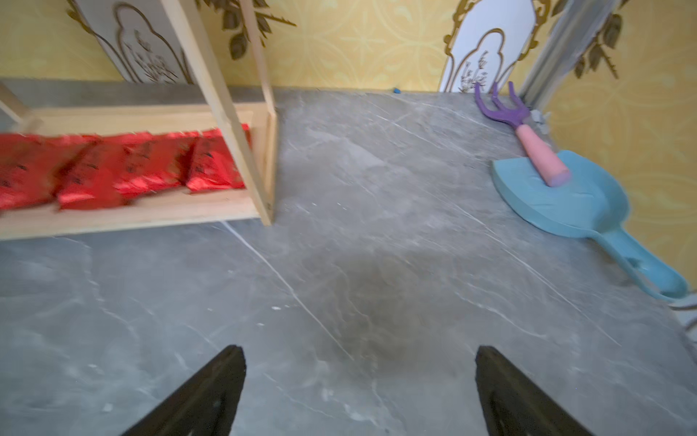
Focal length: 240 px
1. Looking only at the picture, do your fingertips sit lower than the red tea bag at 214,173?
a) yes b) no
a
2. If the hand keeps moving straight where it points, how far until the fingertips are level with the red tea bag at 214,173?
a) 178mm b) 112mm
a
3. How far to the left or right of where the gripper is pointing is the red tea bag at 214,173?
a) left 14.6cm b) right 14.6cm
a
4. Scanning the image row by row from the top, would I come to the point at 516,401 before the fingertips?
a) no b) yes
a
